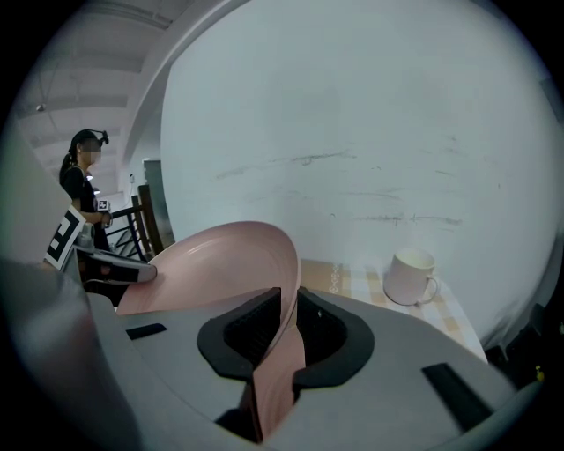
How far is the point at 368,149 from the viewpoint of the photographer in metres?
0.256

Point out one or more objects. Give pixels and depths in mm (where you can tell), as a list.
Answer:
- white mug (410,276)
- plate (212,265): 182 mm

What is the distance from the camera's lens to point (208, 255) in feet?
0.640

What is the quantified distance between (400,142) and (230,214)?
562 millimetres

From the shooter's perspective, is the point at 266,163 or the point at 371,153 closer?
the point at 371,153

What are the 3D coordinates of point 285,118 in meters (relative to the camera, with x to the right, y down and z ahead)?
(-0.003, -0.287, 0.309)

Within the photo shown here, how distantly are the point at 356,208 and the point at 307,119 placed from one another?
10.22 inches

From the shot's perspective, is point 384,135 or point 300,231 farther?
point 300,231

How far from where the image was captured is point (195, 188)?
544mm

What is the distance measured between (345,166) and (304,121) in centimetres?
15.8

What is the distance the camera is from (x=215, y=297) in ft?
0.495

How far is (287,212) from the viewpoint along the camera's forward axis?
1.255 ft

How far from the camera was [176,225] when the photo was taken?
73.1cm

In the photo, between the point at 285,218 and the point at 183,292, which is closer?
the point at 183,292

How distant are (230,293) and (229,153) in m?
0.444

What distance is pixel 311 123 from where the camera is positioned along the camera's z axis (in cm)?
28.9

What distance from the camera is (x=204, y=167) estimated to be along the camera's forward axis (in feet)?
1.589

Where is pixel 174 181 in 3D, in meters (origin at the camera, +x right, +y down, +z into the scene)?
(-0.655, -0.244, 0.625)
